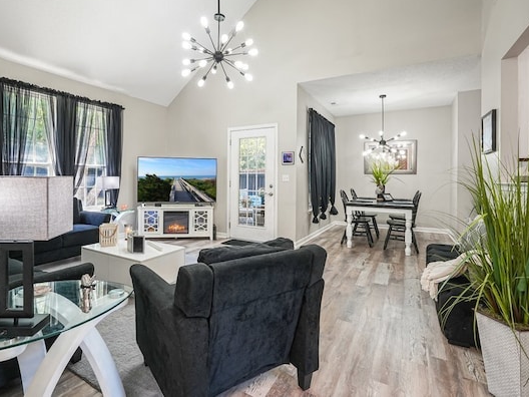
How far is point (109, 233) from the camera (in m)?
3.31
